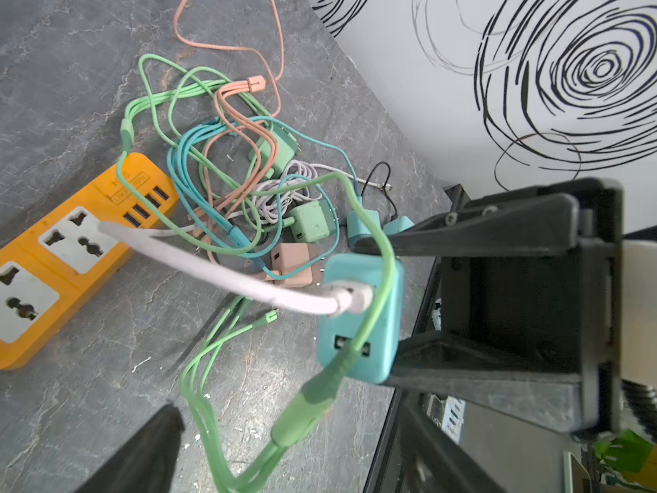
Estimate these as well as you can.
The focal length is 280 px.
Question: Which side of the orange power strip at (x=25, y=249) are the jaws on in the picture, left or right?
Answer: right

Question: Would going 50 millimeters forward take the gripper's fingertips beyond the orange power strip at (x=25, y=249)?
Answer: No

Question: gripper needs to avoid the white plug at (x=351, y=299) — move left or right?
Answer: left

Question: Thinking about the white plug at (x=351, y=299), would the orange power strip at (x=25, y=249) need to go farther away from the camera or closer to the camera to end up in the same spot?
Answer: closer

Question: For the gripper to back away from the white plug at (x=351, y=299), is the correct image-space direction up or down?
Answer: down

